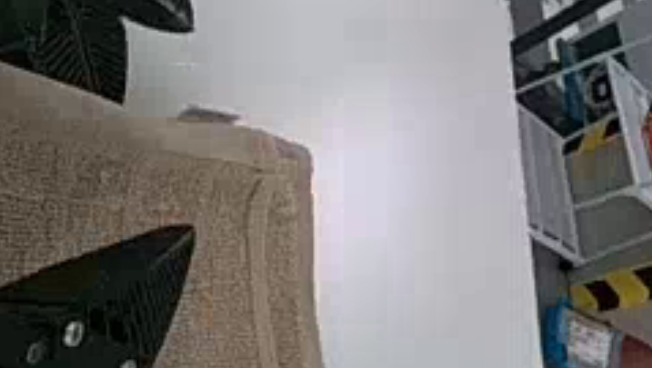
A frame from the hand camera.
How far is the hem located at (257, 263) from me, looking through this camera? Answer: Estimated at 27.2 centimetres.
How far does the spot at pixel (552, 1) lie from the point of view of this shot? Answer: 310.9 centimetres from the camera.
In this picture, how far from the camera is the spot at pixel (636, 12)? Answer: Somewhere near 231.7 centimetres.
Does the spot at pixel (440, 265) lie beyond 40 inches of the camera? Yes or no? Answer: No
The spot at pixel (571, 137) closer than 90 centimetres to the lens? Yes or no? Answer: No
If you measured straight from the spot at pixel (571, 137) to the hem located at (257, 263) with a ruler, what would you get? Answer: That's roughly 230.1 centimetres.
